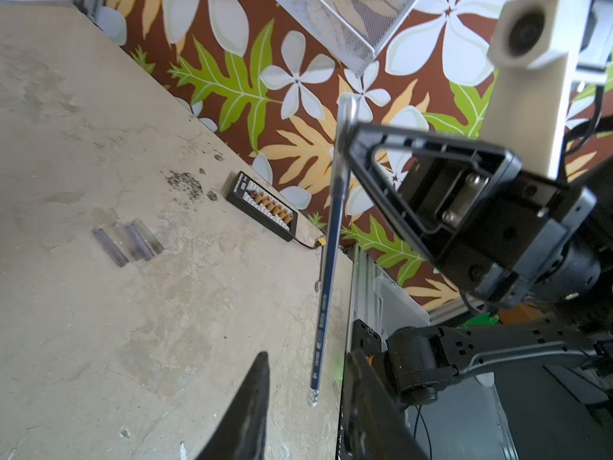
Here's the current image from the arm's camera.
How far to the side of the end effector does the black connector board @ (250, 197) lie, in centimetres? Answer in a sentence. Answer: I need to move sideways to line up with the black connector board @ (250, 197), and the move is 10.6 cm left.
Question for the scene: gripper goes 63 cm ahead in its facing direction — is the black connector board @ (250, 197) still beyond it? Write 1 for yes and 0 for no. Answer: 0
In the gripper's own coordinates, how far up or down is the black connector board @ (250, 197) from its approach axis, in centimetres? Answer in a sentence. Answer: The gripper's vertical error to the black connector board @ (250, 197), expressed in its own frame, is 11.2 cm down.
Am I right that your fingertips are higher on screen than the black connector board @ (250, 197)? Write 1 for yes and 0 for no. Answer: 0.
